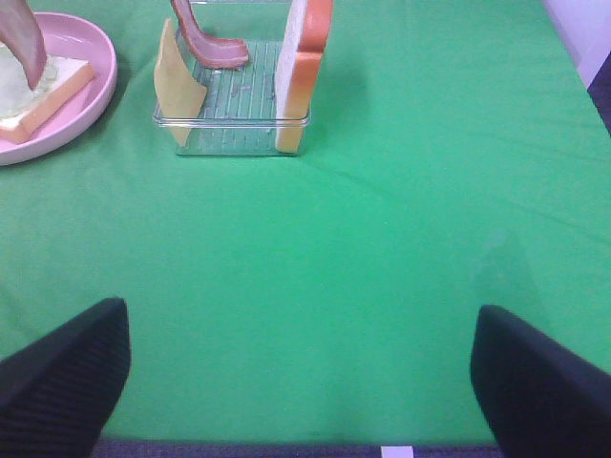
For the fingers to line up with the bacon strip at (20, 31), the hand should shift 0.226 m left.
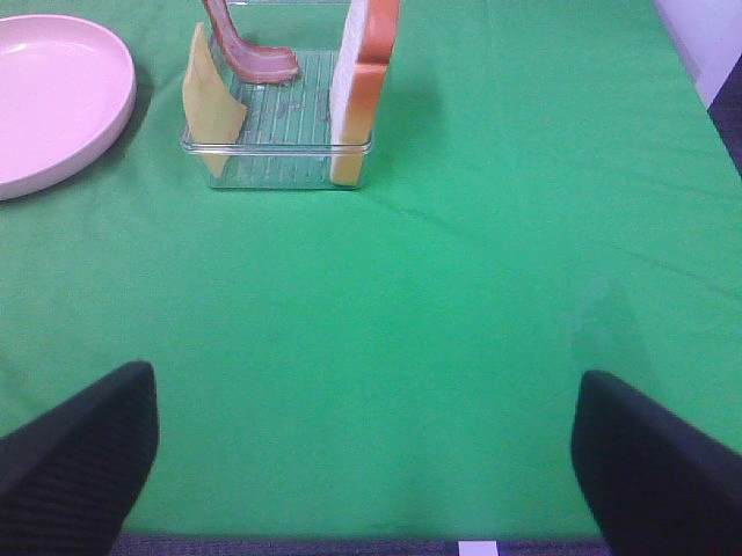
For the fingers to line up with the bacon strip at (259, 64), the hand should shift 0.088 m left.
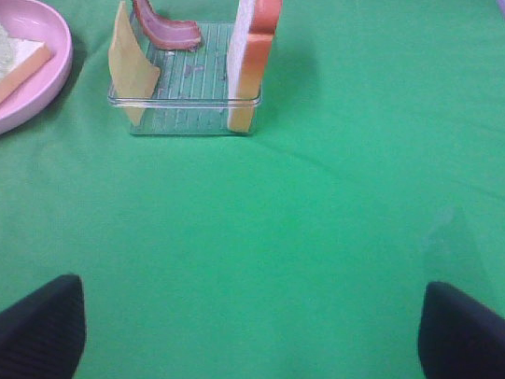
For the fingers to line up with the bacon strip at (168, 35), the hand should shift 0.086 m left.
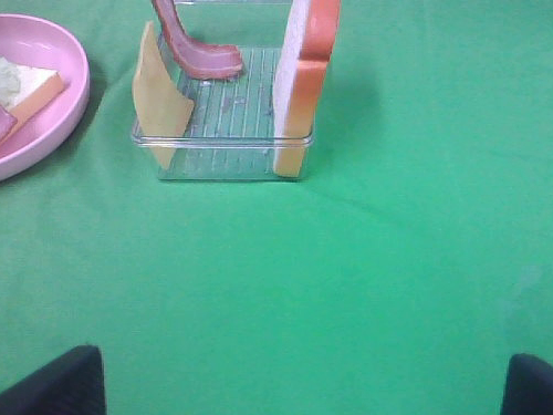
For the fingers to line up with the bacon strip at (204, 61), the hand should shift 0.086 m left.
